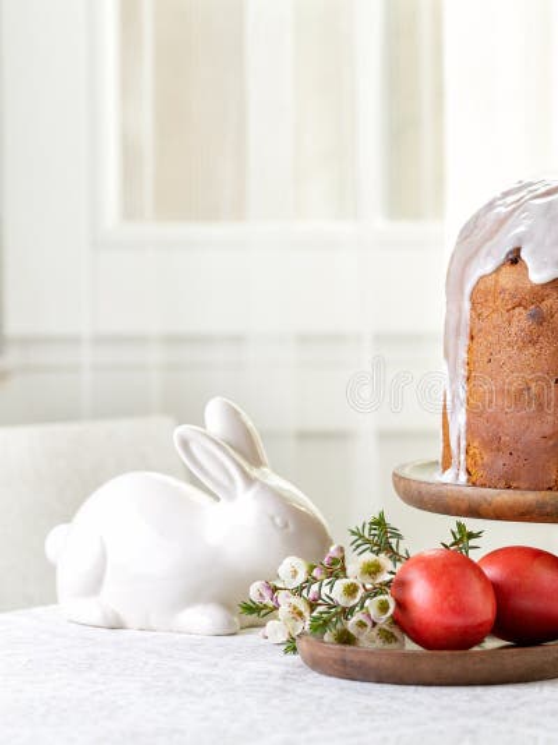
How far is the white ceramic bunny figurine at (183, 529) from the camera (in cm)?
134.0
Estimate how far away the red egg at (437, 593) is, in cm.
121.2
